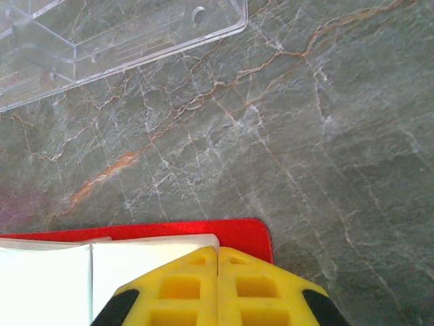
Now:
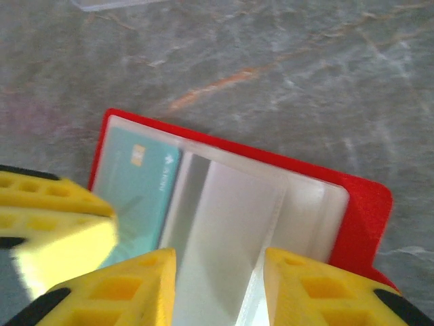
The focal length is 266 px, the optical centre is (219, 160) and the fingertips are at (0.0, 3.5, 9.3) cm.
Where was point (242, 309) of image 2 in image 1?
out of view
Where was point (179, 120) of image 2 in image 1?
[82, 214]
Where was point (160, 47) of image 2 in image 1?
[56, 141]
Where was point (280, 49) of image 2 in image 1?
[152, 128]
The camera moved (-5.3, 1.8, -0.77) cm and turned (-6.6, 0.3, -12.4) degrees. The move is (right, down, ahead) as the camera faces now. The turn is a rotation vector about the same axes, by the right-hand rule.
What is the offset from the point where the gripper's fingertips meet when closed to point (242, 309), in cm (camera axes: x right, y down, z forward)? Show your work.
In image 1: out of view, so can't triangulate
Depth ≈ 9.8 cm
Right of the camera = (x − centre x) × depth ÷ focal length = (242 − 219) × 9.8 ÷ 266 = 0.8 cm
Down from the camera = (y − centre y) × depth ÷ focal length = (309 − 160) × 9.8 ÷ 266 = 5.5 cm
From the fingertips = (right, down, depth) − fingertips = (0.8, 5.5, 9.8) − (0.0, 3.5, 9.3) = (0.8, 2.0, 0.5) cm
If I closed now, would that point be between the fingertips? no
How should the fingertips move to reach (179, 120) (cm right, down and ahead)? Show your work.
In image 1: (82, 214)
Lens distortion: small
With the camera's turn undone = (82, 214) rotated by (6.6, -0.3, 12.4) degrees = (77, 153)
Parallax in x = 77 − 179 = -102 px
Pixels from centre = 77 − 219 = -142 px
Depth = (focal length × move right − pixels from centre × move ahead) ÷ parallax = (266 × (-5.3) − (-142) × (-0.77)) ÷ (-102) = (-1409.8 − 109.34) ÷ (-102) = -1519.14 ÷ (-102) = 14.9 cm
Right of the camera = (x − centre x) × depth ÷ focal length = (179 − 219) × 14.9 ÷ 266 = -2.2 cm
Down from the camera = (y − centre y) × depth ÷ focal length = (120 − 160) × 14.9 ÷ 266 = -2.2 cm
From the fingertips = (right, down, depth) − fingertips = (-2.2, -2.2, 14.9) − (0.0, 3.5, 9.3) = (-2.2, -5.7, 5.6) cm
If I closed now, would that point be between the fingertips? no
